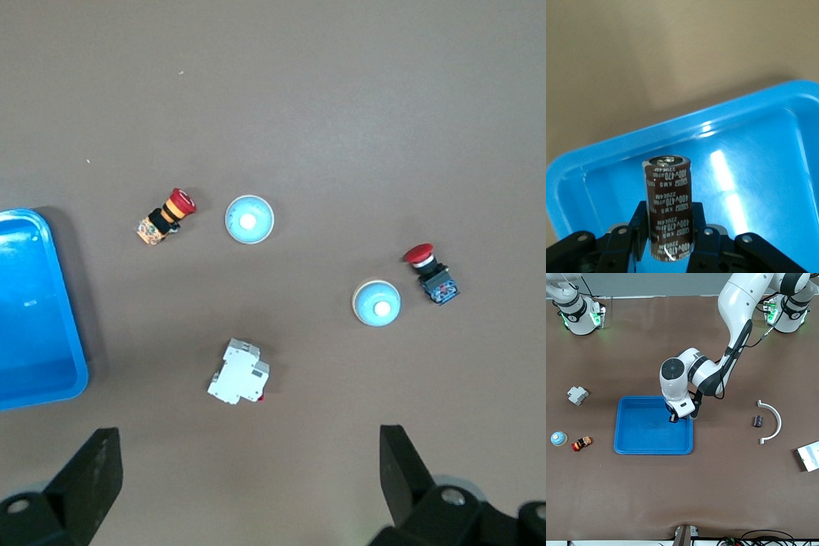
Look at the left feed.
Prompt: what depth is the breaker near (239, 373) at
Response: Looks like 59.1 centimeters.

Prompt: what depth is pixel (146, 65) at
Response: Looks like 55.7 centimeters.

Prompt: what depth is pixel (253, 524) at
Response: Looks like 67.0 centimeters.

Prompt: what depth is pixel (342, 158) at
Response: Looks like 57.2 centimeters.

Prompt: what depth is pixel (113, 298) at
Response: Looks like 61.1 centimeters.

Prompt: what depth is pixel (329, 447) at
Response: Looks like 64.5 centimeters.

